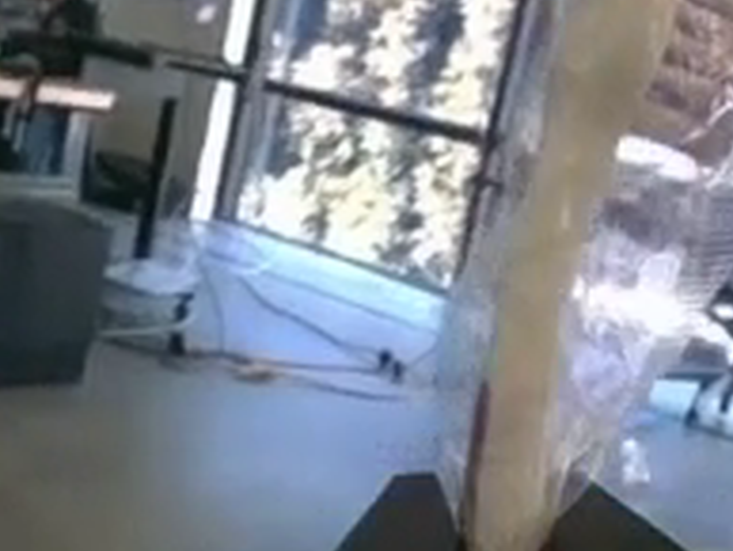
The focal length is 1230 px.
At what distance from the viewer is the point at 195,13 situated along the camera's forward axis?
427.7 centimetres

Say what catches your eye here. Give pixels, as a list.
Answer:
- plastic-wrapped toothbrush (636,161)

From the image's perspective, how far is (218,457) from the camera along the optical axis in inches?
124.62

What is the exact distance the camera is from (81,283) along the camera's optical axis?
3420mm

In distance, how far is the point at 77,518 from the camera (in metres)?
2.647

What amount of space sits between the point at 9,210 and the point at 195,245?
71.43 inches

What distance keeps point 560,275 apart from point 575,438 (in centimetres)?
1.3

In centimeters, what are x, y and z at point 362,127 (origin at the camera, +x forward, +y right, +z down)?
(509.0, -1.4, -60.9)

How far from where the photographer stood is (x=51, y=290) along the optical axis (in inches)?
131.74

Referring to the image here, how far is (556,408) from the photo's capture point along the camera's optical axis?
93 mm

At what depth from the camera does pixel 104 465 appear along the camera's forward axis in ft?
9.746

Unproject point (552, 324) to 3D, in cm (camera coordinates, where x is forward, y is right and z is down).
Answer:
(9.4, 1.4, 0.4)

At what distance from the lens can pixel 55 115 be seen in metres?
3.623
